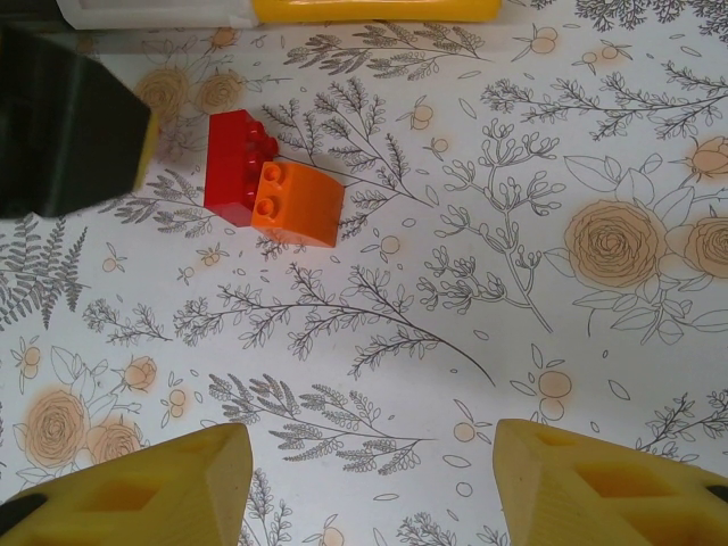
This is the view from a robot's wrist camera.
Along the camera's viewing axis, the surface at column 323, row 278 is 21.7 cm out.
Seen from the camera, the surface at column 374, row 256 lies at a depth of 21.3 cm.
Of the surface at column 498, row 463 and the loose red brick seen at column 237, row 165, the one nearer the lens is the surface at column 498, row 463.
